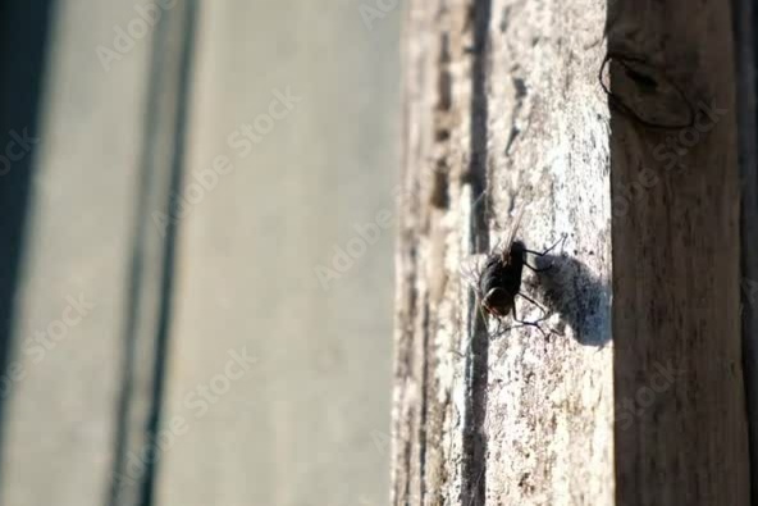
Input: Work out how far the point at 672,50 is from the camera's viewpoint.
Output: The estimated depth of the point at 672,50 from the camera is 15.7 cm.
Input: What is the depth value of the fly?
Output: The estimated depth of the fly from the camera is 14.9 cm.
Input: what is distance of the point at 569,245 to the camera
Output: The point at 569,245 is at a depth of 14.9 cm.
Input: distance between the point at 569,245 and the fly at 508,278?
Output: A string stretched from the point at 569,245 to the fly at 508,278 would measure 0.6 cm.
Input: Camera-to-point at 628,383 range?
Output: From the look of it, the point at 628,383 is 14.1 cm from the camera.
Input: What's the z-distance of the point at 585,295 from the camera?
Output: The scene depth at the point at 585,295 is 14.5 cm.
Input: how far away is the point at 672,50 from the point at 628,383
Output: Between the point at 628,383 and the point at 672,50, the distance is 3.2 cm.
